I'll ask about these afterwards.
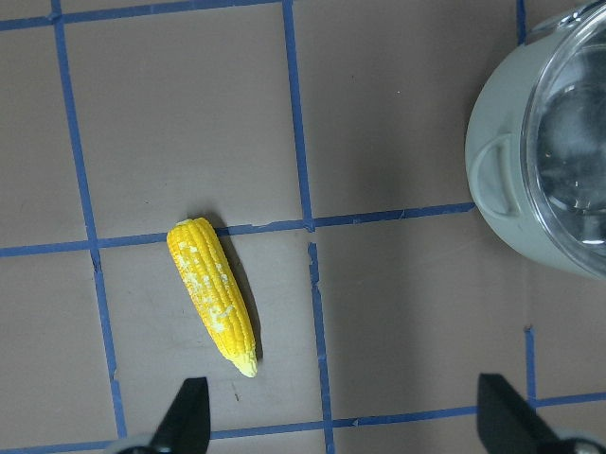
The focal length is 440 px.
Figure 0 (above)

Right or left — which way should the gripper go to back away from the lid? left
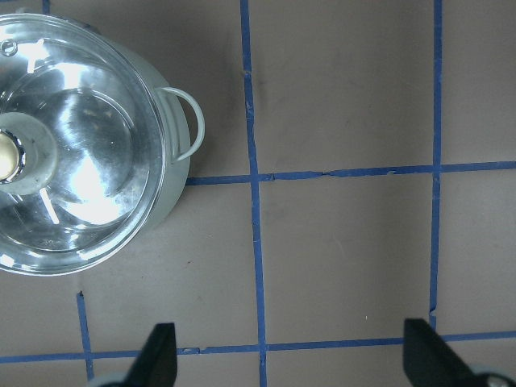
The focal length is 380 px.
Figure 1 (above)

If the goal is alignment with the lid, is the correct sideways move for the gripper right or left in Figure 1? left
